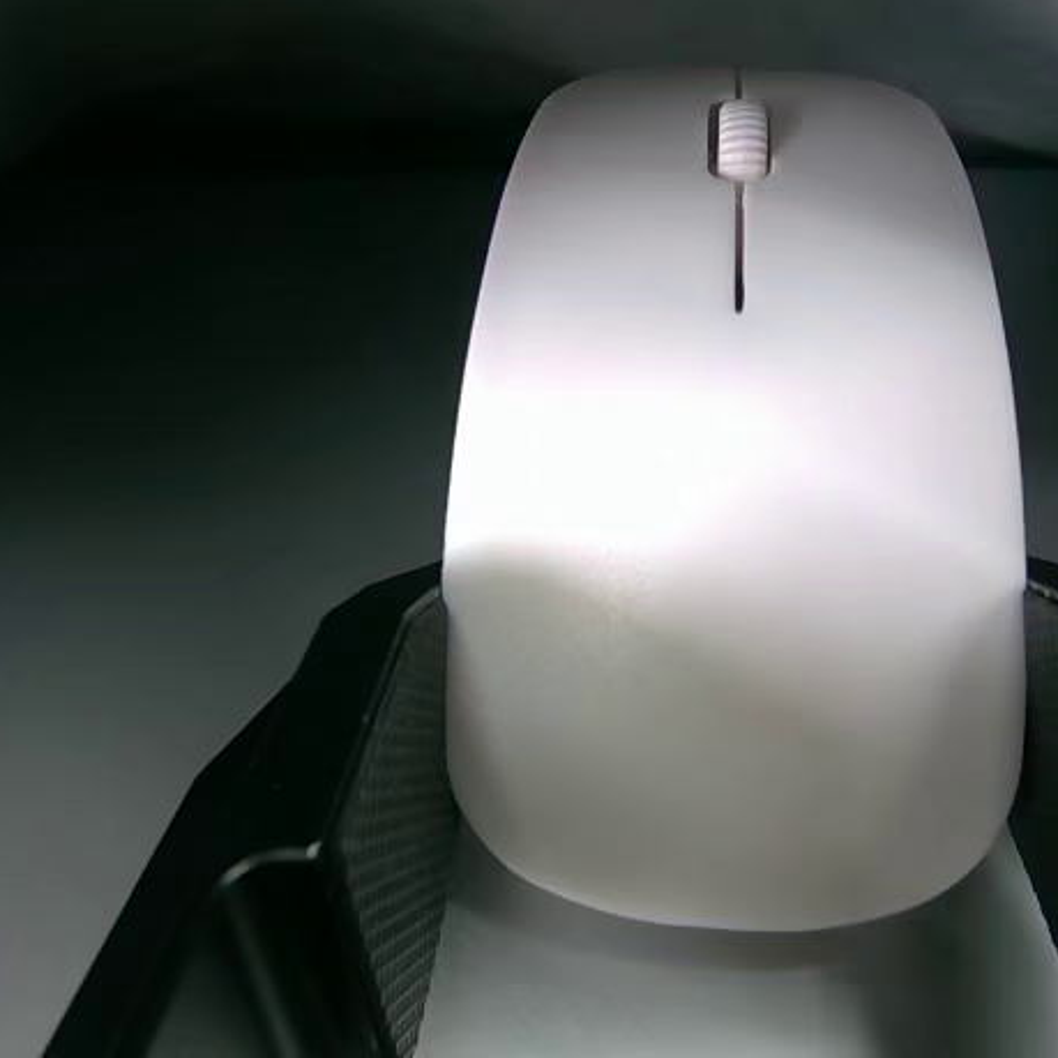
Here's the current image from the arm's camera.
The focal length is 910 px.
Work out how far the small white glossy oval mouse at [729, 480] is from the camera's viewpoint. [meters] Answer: 0.08
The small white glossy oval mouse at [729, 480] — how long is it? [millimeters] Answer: 87
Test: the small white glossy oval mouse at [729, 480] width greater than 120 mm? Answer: no
